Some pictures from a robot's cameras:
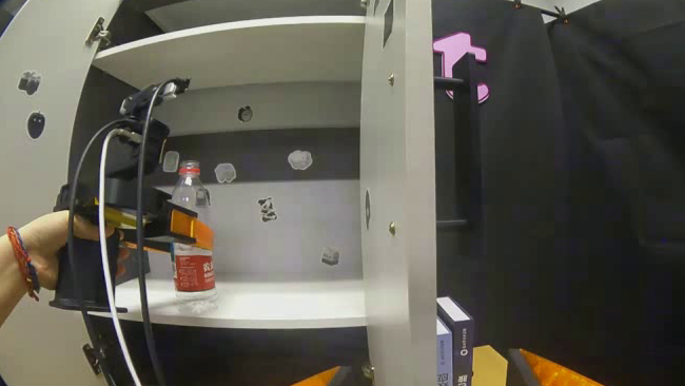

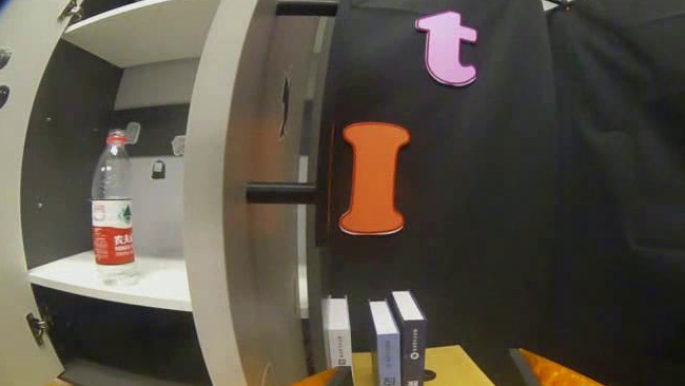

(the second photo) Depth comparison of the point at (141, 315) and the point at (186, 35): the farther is the point at (141, 315).
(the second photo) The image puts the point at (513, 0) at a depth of 0.864 m.
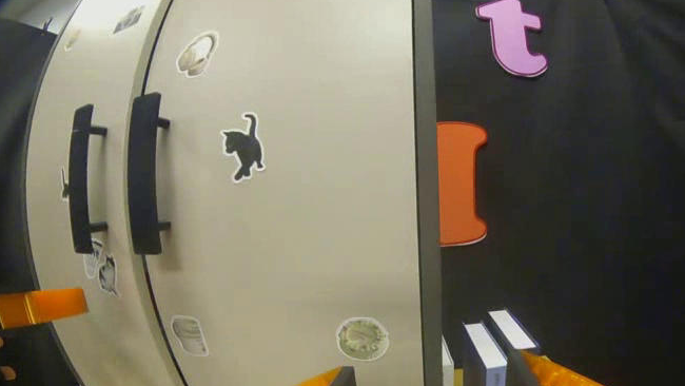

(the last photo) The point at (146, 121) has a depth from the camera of 0.216 m.
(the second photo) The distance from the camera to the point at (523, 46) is 0.852 m.
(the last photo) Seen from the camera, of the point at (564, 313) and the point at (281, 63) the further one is the point at (564, 313).
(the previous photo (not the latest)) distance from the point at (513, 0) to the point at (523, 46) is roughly 0.224 m
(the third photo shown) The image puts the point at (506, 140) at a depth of 0.710 m.
